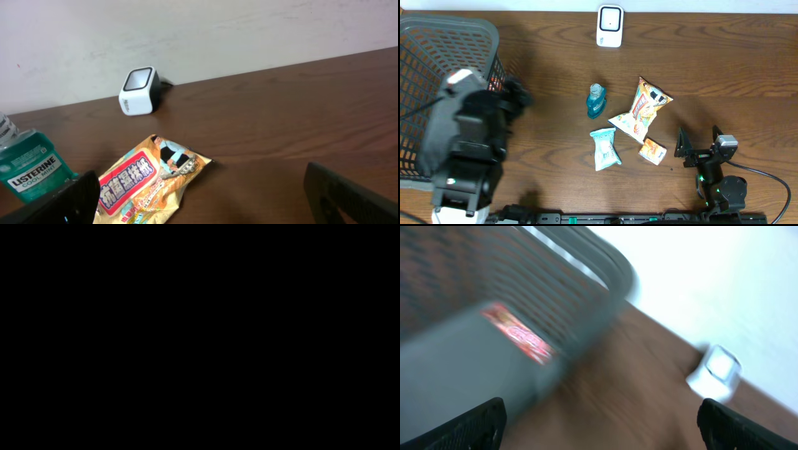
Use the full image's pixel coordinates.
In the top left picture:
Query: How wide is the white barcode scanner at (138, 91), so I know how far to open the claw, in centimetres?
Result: 11.5
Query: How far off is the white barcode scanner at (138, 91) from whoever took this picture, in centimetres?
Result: 49.7
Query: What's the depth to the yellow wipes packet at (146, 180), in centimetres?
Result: 26.4
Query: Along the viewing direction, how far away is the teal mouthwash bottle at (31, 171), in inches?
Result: 10.3
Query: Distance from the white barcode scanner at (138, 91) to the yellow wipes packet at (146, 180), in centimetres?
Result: 28.3
